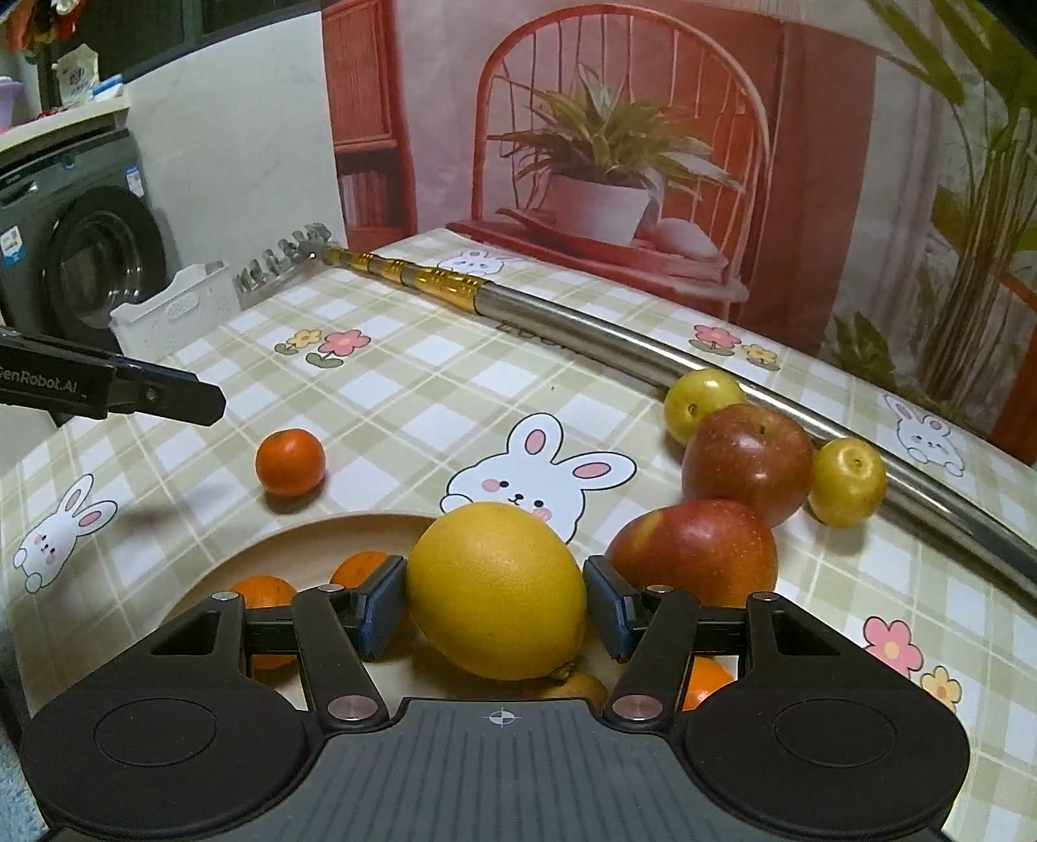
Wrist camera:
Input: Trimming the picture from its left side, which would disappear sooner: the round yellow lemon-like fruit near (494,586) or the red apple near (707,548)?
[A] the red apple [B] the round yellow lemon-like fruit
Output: [B] the round yellow lemon-like fruit
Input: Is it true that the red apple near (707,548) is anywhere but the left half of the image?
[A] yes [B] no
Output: [A] yes
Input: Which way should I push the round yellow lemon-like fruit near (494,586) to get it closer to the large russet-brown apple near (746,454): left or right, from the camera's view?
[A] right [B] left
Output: [A] right
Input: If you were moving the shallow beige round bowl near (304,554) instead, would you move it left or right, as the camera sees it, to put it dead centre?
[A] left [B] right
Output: [B] right
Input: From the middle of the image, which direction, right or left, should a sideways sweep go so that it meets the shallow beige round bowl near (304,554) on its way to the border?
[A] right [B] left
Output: [B] left
